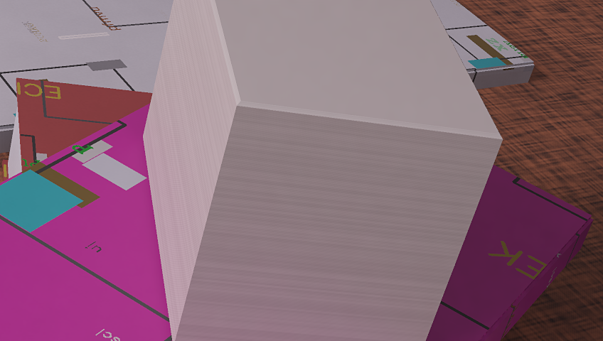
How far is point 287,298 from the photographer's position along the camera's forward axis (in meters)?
0.323

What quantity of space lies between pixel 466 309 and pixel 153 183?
8.8 centimetres

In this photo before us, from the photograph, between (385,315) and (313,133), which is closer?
(313,133)

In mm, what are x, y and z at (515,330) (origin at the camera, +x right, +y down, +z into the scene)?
(67, 50, 442)

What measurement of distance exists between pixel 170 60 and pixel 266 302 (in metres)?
0.080

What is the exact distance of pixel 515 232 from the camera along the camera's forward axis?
406 mm

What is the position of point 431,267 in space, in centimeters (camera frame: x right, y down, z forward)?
(3.0, 2.2, 32.5)

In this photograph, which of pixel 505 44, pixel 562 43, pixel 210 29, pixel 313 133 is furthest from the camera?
pixel 562 43

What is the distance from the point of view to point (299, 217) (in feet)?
1.017

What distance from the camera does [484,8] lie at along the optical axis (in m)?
0.645

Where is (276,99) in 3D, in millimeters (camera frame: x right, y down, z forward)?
(-5, -15, 296)

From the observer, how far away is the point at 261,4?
0.331 metres

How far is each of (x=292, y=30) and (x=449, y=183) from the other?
0.051 meters

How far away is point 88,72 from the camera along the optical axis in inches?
19.29

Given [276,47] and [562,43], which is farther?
[562,43]

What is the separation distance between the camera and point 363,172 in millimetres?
306

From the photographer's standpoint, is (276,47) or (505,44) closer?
(276,47)

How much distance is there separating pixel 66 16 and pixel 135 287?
7.97 inches

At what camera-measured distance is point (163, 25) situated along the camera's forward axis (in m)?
0.533

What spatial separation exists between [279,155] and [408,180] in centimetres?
3.0

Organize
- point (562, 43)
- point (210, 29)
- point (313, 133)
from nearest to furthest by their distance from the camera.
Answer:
point (313, 133)
point (210, 29)
point (562, 43)

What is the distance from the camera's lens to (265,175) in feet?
0.991

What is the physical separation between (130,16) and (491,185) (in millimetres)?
173
